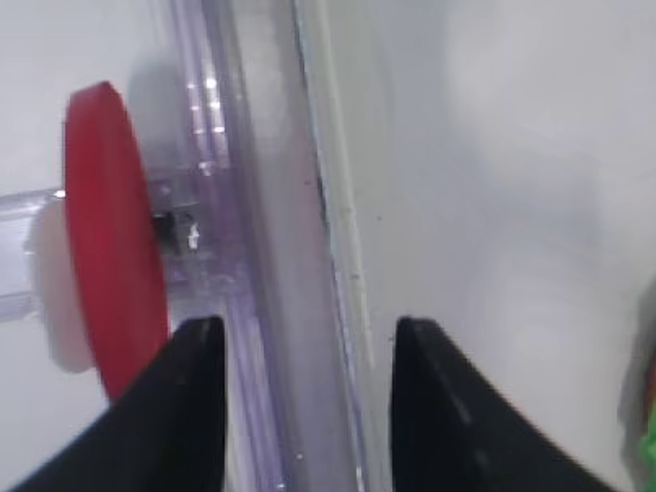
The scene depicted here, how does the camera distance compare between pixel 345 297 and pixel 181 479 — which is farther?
pixel 345 297

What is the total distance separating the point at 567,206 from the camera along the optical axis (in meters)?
0.243

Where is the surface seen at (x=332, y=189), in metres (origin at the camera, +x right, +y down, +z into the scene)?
(0.001, -0.016, 0.231)

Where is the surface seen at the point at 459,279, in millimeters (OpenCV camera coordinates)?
(40, 10, 244)

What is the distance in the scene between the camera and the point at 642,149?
0.242m

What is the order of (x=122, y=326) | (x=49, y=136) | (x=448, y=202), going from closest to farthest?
(x=122, y=326) → (x=49, y=136) → (x=448, y=202)

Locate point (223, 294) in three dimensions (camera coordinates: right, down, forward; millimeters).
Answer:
(-31, 14, 235)

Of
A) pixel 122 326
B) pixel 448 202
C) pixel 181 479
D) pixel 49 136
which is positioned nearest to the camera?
pixel 181 479

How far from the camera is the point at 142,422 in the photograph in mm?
88

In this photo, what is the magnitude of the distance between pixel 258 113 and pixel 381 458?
0.111 meters

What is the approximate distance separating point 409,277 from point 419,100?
0.175 feet

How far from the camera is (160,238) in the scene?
0.744 ft

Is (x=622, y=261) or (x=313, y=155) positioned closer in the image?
(x=313, y=155)

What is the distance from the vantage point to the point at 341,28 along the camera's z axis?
0.221 m

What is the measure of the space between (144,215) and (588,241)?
135 millimetres

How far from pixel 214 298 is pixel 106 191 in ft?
0.304

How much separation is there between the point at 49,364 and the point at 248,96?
0.314 ft

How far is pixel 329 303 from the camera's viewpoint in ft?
0.785

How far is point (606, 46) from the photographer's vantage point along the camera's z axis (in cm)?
23.3

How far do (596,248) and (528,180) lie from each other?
31 mm

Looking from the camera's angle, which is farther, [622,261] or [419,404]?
[622,261]

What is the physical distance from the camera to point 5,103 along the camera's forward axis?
0.700 ft

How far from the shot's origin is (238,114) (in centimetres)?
22.3
